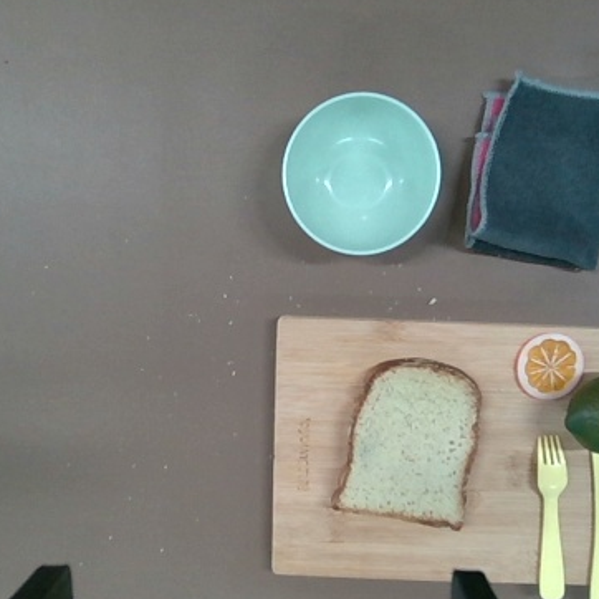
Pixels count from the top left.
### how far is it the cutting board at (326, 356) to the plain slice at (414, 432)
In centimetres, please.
9.9 centimetres.

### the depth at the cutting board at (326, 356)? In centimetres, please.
55.2 centimetres.

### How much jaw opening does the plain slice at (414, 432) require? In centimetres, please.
10.7 centimetres.

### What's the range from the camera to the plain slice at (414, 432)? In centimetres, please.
54.4 centimetres.

